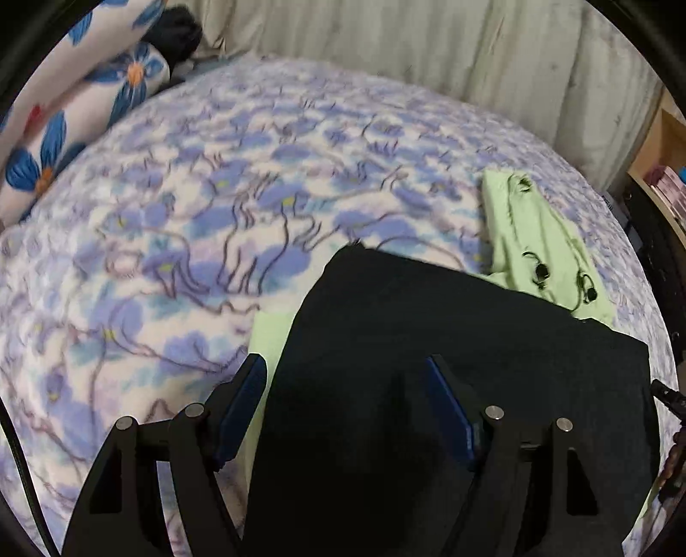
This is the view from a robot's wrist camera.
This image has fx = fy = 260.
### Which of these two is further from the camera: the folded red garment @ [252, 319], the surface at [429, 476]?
not visible

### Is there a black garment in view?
yep

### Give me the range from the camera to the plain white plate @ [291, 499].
plain white plate not found

